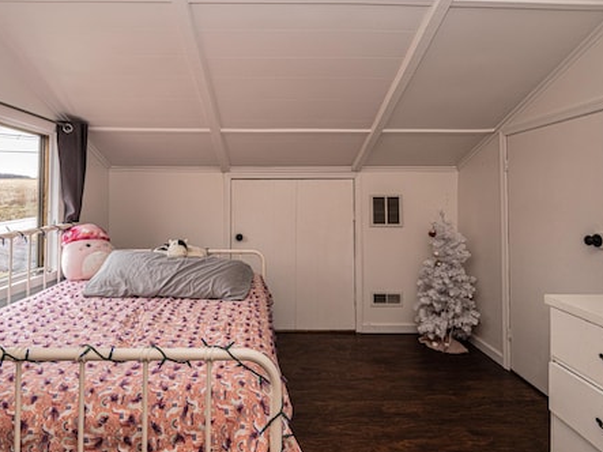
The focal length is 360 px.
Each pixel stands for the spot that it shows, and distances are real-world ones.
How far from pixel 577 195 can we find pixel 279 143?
81.4 inches

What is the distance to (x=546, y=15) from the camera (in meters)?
2.06

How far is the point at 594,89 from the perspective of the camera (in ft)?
7.22

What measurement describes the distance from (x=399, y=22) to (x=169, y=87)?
4.80 ft

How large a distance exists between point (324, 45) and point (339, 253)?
2.04m

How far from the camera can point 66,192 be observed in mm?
2558

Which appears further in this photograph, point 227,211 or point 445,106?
point 227,211

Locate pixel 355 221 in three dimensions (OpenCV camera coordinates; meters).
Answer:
(0.52, -0.05, 3.66)

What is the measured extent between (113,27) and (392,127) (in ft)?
6.79

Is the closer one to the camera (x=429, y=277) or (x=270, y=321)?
(x=270, y=321)

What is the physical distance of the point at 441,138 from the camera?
319 centimetres

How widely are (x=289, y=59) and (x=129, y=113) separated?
4.30 ft

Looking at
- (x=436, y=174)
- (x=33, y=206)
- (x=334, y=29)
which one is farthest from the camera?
(x=436, y=174)

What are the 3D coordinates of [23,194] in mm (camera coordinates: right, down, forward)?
(-1963, -226, 2352)

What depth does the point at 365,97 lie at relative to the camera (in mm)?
2586

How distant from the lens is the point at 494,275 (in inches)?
123

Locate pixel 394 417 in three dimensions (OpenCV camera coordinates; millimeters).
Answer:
(509, 1081, 2097)

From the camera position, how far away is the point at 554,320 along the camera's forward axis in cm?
168

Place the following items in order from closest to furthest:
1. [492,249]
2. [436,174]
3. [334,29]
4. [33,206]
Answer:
1. [334,29]
2. [33,206]
3. [492,249]
4. [436,174]

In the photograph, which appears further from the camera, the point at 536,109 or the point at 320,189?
the point at 320,189

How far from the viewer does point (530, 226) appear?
8.96 ft

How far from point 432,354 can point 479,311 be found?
0.62 meters

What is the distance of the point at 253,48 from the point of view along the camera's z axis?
2.09 metres
